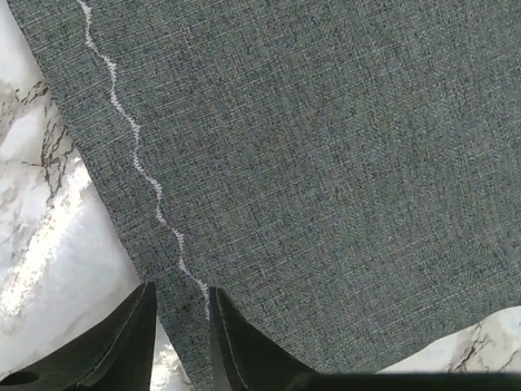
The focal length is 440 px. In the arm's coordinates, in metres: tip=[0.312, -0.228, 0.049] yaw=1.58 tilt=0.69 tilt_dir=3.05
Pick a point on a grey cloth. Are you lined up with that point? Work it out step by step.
Grey cloth: at (344, 125)
Where the gripper would land if lowered vertically: (176, 276)
Error right in the picture ≈ 0.067 m
Error up in the picture ≈ 0.059 m
Picture right, in the arm's axes = (cos(yaw), sin(yaw)) = (cos(1.58), sin(1.58)) = (-0.009, 1.000)
Picture up, in the arm's axes = (-sin(yaw), cos(yaw)) = (-1.000, -0.009)
Move = error right · picture right + error up · picture up = 0.067 · (-0.009, 1.000) + 0.059 · (-1.000, -0.009) = (-0.060, 0.066) m
New position = tip + move = (0.312, -0.228) + (-0.060, 0.066) = (0.252, -0.162) m
Distance to move = √((-0.060)² + 0.066²) = 0.089 m
Lined up (within 0.02 m)? 0.089 ≥ 0.02, so no
